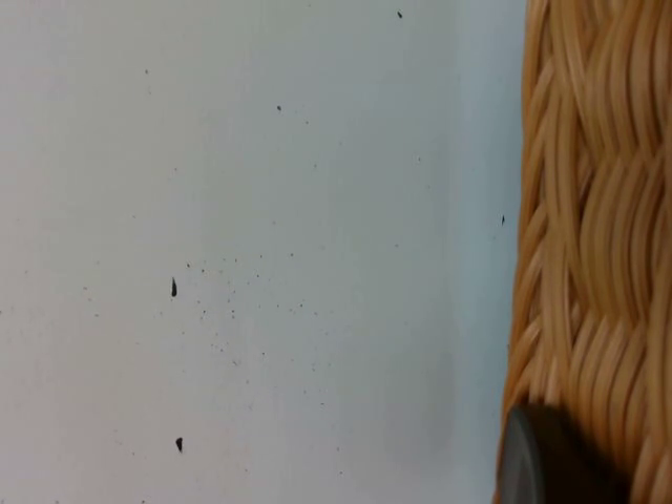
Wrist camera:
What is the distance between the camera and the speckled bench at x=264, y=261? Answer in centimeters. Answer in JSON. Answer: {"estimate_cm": 23.3}
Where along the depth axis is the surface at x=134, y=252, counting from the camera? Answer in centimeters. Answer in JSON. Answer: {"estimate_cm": 21.5}
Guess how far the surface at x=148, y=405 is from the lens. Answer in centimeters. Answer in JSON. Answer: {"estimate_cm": 21.9}
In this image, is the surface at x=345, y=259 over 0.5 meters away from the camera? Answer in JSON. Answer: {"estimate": false}
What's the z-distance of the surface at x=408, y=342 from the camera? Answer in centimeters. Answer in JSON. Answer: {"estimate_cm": 27.0}
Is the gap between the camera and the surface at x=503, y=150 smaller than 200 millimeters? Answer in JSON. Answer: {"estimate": false}
